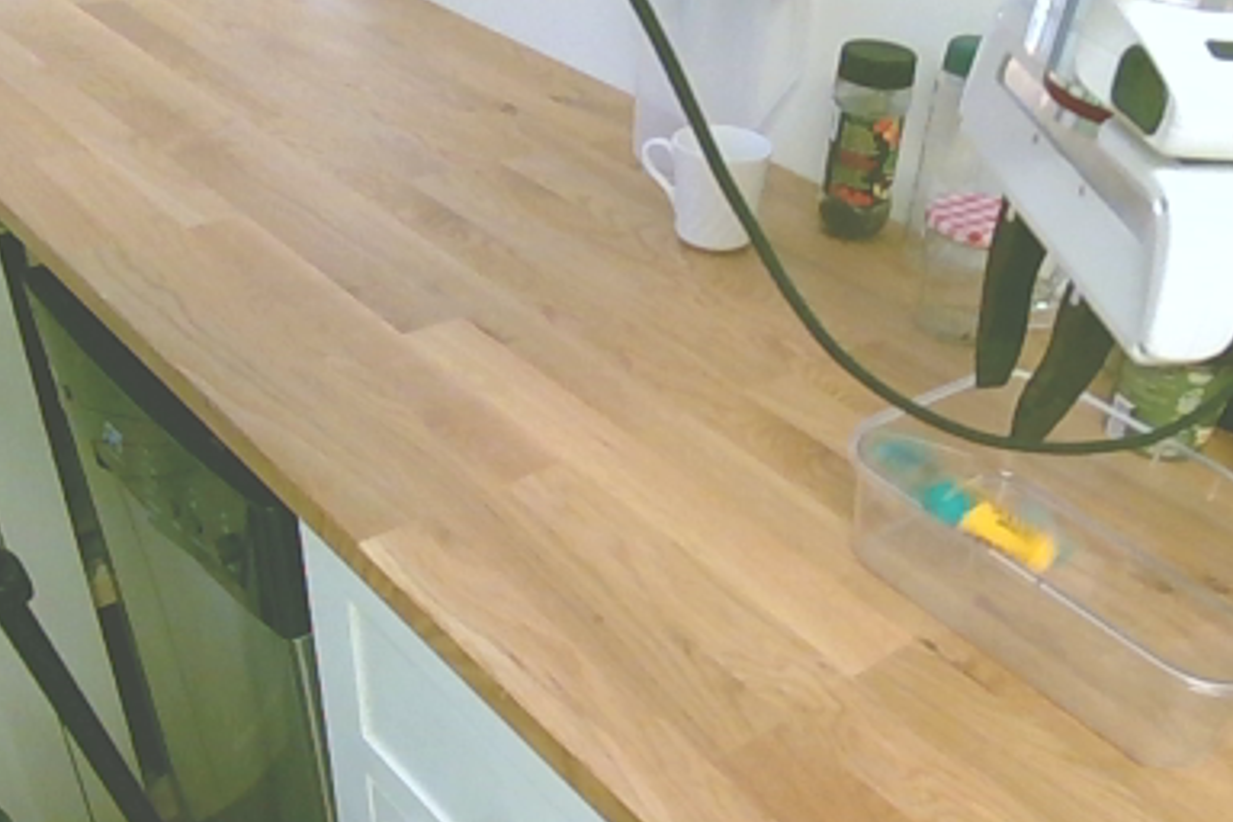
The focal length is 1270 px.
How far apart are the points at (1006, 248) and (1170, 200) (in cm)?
14.7
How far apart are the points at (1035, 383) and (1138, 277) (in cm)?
9.9
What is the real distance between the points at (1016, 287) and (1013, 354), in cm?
4.0
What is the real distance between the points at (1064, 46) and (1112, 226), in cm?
7.0
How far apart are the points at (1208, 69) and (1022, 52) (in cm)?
13.5
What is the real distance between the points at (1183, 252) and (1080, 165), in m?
0.083
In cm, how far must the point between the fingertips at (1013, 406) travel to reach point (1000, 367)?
2.1
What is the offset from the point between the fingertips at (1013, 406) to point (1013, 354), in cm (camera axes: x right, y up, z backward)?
0.0, 2.5, -0.1
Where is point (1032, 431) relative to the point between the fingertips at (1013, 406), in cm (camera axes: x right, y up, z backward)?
0.4, -1.5, 2.2
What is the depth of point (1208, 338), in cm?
47.6
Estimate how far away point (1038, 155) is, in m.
0.543
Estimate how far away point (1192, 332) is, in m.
0.471
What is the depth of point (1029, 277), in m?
0.587
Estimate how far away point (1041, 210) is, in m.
0.543
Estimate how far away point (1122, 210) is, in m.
0.487
